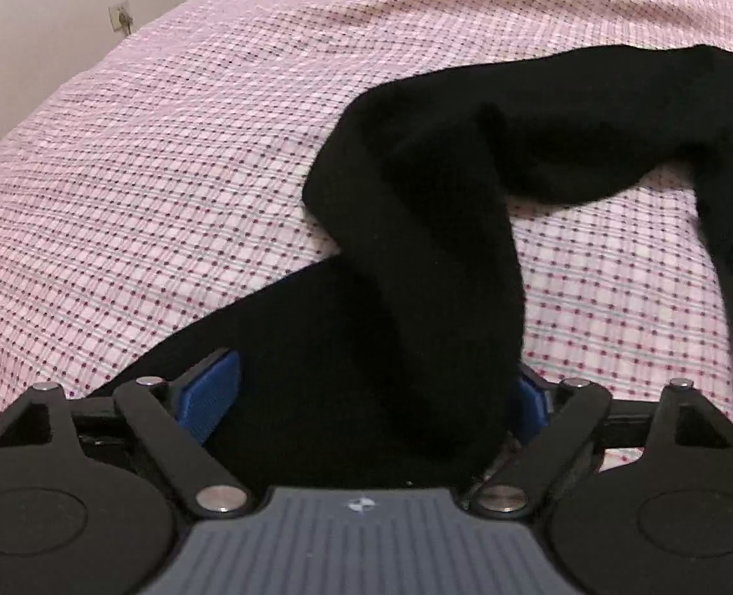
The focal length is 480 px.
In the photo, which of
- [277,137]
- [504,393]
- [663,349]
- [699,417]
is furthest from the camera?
[277,137]

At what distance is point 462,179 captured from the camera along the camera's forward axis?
149 millimetres

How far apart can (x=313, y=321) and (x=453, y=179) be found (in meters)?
0.064

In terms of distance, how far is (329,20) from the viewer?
1.077 ft

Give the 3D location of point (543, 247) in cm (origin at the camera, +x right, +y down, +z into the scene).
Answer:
(7.0, -1.9, 17.9)

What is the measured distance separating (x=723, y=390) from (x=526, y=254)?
0.309 ft

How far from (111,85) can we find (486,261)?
0.317 m

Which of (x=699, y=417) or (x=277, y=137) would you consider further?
(x=277, y=137)

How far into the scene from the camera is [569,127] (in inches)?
7.65

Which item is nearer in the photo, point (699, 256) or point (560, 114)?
point (699, 256)

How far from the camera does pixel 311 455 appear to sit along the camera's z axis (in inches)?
5.20

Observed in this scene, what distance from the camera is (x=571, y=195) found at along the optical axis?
0.186 metres

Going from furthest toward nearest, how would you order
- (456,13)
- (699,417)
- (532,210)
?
(456,13) > (532,210) > (699,417)

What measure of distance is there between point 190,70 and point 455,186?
24.6cm

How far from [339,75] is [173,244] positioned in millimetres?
150

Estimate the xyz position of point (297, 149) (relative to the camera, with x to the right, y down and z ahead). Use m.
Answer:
(-0.034, -0.071, 0.223)

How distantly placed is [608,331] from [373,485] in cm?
9.7

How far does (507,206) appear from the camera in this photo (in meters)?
0.192

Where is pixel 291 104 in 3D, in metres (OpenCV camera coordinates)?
(-0.042, -0.107, 0.249)

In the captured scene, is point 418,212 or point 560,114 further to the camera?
point 560,114

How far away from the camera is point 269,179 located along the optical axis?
0.696 ft

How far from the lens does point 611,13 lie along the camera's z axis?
1.057 feet

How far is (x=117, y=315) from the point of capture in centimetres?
17.5
